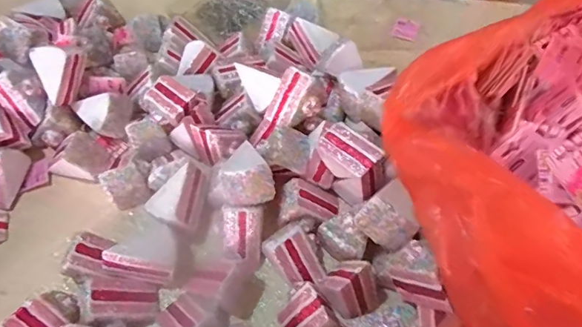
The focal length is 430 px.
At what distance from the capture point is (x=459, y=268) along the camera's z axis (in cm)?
39.2

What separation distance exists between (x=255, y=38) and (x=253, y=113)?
0.201 meters

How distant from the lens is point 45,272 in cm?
62.6

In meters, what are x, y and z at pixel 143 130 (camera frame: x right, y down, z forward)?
(-0.228, -0.050, 0.672)

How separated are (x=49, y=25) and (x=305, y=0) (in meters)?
0.495

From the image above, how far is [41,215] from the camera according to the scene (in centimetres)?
67.9

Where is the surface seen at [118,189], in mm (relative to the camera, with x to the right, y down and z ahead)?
(-255, 38, 642)

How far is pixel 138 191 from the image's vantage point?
660 mm

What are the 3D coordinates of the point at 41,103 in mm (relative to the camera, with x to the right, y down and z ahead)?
(-396, -95, 690)

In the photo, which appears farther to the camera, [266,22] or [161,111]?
[266,22]

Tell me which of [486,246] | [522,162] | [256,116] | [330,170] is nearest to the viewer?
[486,246]

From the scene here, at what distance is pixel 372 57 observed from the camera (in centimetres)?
84.9

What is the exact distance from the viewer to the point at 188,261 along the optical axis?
617 millimetres

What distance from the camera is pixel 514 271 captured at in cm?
34.2

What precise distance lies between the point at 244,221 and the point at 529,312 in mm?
349

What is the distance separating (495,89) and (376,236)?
21.4 centimetres

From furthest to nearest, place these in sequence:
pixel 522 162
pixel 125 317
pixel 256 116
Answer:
pixel 256 116 → pixel 125 317 → pixel 522 162

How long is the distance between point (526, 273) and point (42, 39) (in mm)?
787

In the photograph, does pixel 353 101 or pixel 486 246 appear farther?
pixel 353 101

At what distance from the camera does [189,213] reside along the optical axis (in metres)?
0.616

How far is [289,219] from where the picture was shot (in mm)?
597

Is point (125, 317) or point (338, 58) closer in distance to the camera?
point (125, 317)

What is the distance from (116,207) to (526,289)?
0.552 meters
